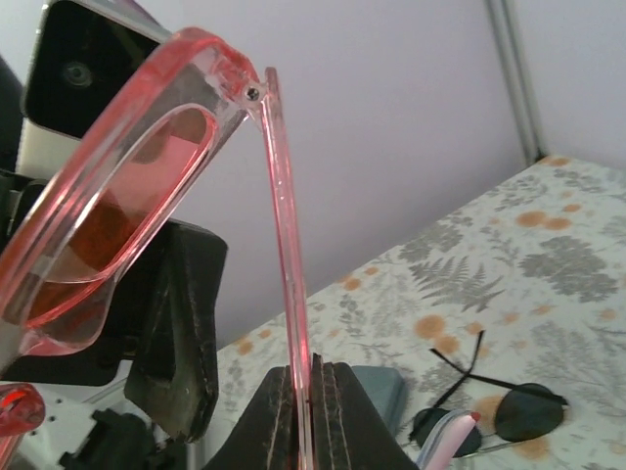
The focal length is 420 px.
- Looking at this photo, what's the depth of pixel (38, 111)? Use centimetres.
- About 13.1 centimetres.
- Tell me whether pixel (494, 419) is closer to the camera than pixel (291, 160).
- Yes.
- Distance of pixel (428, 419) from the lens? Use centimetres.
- About 43.0 centimetres.
